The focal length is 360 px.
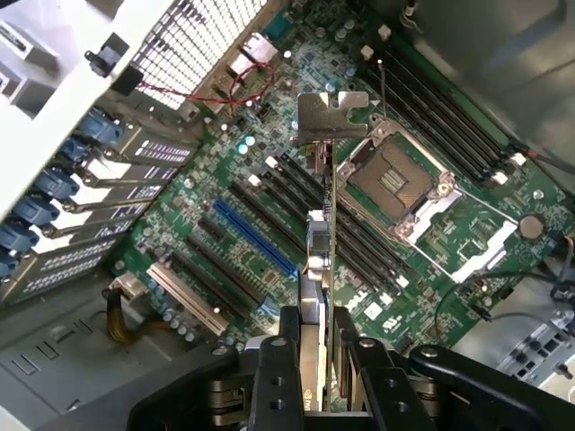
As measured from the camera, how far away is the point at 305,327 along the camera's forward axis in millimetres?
141

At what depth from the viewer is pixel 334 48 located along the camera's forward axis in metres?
0.292

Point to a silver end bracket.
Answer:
(331, 114)

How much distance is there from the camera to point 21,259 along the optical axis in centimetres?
21.0

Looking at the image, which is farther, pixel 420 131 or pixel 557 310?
pixel 557 310

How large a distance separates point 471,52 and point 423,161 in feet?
0.283

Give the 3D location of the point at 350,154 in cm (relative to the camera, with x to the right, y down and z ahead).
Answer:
(5.3, -5.4, 29.4)

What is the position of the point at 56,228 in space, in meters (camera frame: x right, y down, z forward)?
(-0.139, 0.005, 0.211)

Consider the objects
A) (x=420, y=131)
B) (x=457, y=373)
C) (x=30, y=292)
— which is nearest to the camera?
(x=457, y=373)

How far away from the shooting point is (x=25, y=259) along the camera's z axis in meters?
0.209

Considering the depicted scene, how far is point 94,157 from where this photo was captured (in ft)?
0.667

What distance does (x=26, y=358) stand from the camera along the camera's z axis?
0.688 ft

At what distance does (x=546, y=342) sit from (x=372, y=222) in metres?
0.192

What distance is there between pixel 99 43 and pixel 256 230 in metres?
0.188

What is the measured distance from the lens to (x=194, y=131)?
29.9 cm

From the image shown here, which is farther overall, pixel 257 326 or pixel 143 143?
pixel 257 326

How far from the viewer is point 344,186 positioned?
30.0 cm

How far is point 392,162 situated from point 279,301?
0.155 metres
